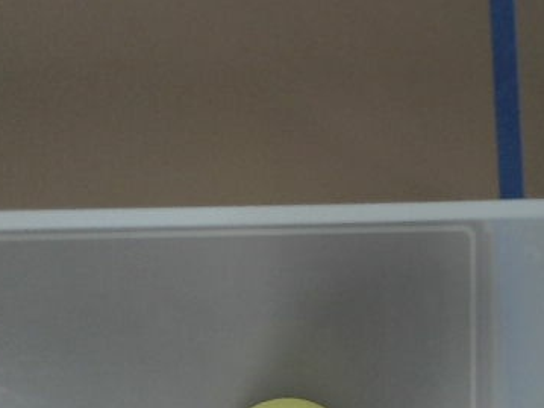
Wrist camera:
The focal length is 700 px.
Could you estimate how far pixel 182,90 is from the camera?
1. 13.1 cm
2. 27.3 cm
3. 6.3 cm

2

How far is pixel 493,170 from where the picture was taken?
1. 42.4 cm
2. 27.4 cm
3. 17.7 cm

2

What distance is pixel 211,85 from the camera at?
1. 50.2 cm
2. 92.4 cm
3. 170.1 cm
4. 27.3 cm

4

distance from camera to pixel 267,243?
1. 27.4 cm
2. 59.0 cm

1

